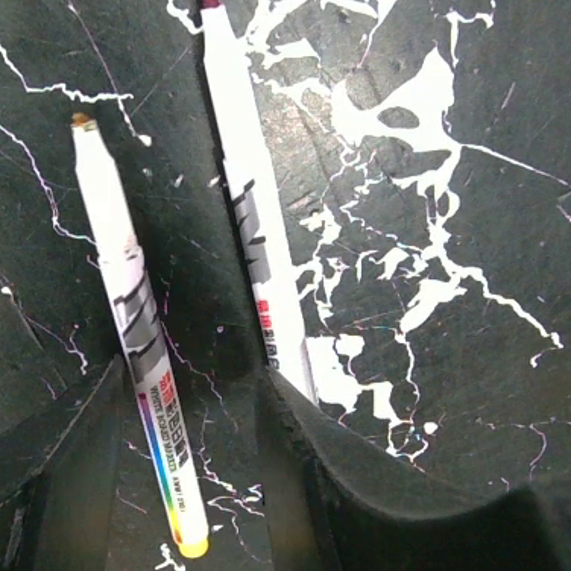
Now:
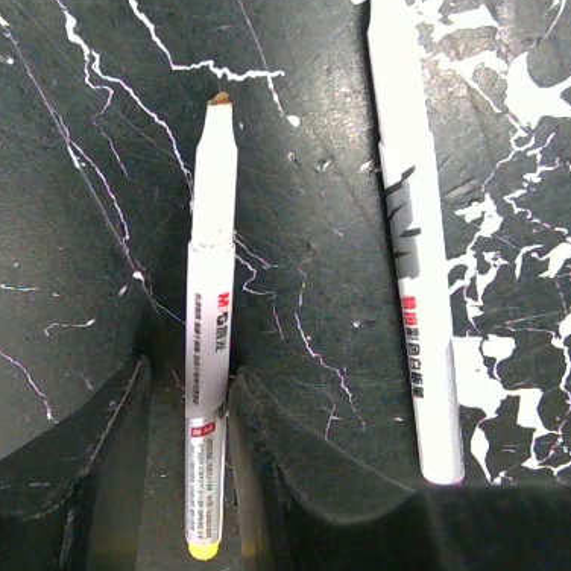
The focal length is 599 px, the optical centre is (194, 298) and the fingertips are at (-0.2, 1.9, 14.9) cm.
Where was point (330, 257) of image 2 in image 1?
[190, 267]
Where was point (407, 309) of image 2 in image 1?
[262, 312]
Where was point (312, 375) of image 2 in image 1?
[183, 381]
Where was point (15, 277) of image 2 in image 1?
out of view
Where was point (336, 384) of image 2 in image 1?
[206, 389]
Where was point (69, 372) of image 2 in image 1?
out of view
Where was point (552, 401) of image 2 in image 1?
[401, 393]
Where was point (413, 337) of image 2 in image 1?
[270, 339]
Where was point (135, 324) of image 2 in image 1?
[7, 339]
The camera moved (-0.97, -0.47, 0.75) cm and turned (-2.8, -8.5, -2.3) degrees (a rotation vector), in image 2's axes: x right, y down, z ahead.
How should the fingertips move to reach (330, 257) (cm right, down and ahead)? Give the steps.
Match in image 1: (190, 267)
Lens distortion: small
Corrected for the turn = (190, 267) rotated by (2.8, 8.5, 2.3) degrees = (281, 239)
Parallax in x = 281 - 330 = -49 px
Pixels from centre = 281 - 194 = 87 px
Depth = (focal length * move right - pixels from centre * move ahead) / parallax = (599 * (-0.97) - 87 * 0.75) / (-49) = (-581.03 - 65.25) / (-49) = -646.28 / (-49) = 13.2 cm
Right of the camera = (x - centre x) * depth / focal length = (330 - 194) * 13.2 / 599 = 3.0 cm
Down from the camera = (y - centre y) * depth / focal length = (257 - 298) * 13.2 / 599 = -0.9 cm
From the fingertips = (right, down, depth) - fingertips = (3.0, -0.9, 13.2) - (-0.2, 1.9, 14.9) = (3.2, -2.8, -1.7) cm
If I closed now, would that point be between the fingertips? no
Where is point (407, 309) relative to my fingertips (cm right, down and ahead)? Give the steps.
Match in image 1: (262, 312)
Lens distortion: small
Corrected for the turn = (262, 312) rotated by (2.8, 8.5, 2.3) degrees = (354, 287)
Parallax in x = 354 - 407 = -53 px
Pixels from centre = 354 - 194 = 160 px
Depth = (focal length * move right - pixels from centre * move ahead) / parallax = (599 * (-0.97) - 160 * 0.75) / (-53) = (-581.03 - 120) / (-53) = -701.03 / (-53) = 13.2 cm
Right of the camera = (x - centre x) * depth / focal length = (407 - 194) * 13.2 / 599 = 4.7 cm
Down from the camera = (y - centre y) * depth / focal length = (309 - 298) * 13.2 / 599 = 0.2 cm
From the fingertips = (right, down, depth) - fingertips = (4.7, 0.2, 13.2) - (-0.2, 1.9, 14.9) = (4.9, -1.7, -1.7) cm
If I closed now, would that point be between the fingertips? no
